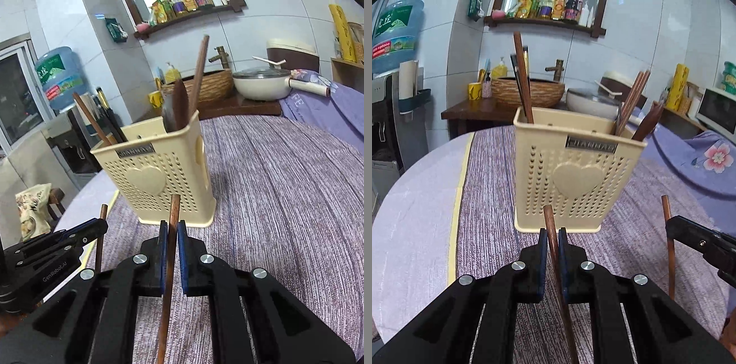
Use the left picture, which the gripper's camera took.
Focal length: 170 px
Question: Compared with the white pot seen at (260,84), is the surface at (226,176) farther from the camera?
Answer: nope

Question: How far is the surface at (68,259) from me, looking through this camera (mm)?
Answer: 102

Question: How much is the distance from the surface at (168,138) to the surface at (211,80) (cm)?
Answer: 65.5

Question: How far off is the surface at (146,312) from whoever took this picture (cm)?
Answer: 16.8

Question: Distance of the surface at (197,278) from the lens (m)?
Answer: 0.069

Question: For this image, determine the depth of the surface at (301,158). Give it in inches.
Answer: 11.6

